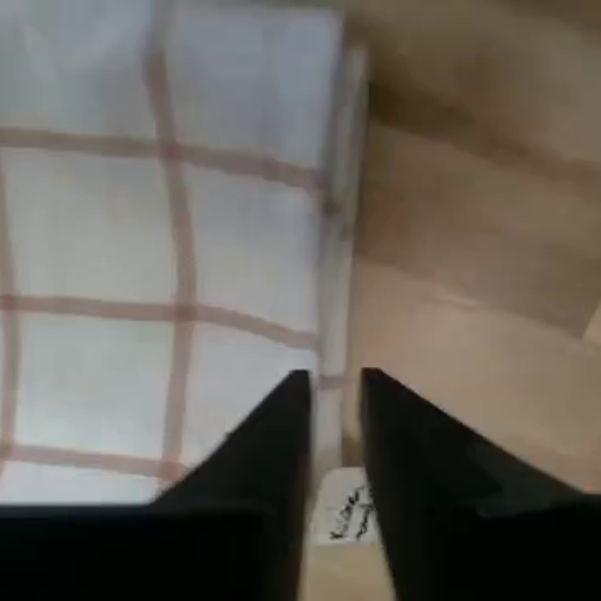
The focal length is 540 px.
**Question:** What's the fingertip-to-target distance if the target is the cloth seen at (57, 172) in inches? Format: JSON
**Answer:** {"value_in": 5.0}

